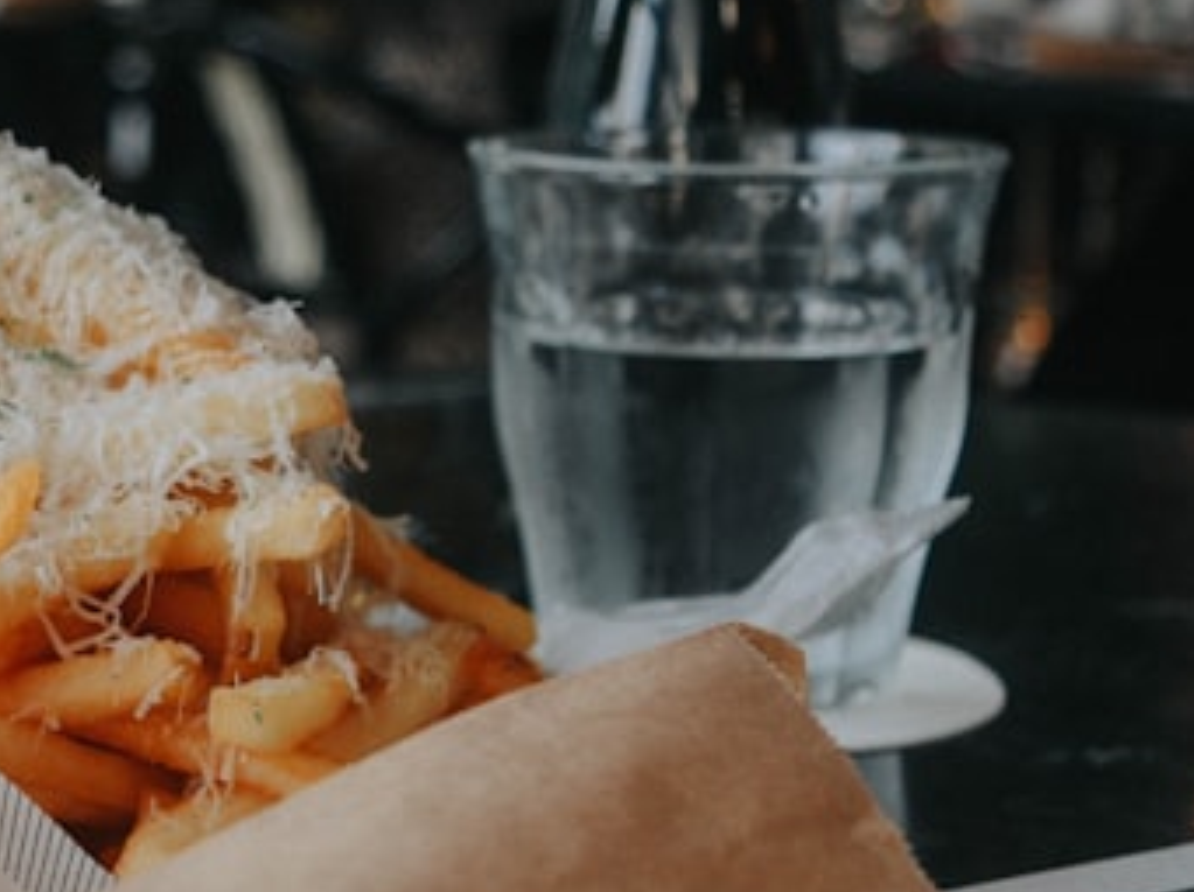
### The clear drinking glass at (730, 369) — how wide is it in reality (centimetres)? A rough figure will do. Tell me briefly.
The clear drinking glass at (730, 369) has a width of 9 cm.

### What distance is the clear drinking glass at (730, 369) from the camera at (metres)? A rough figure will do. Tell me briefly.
The clear drinking glass at (730, 369) sits 0.65 m from the camera.

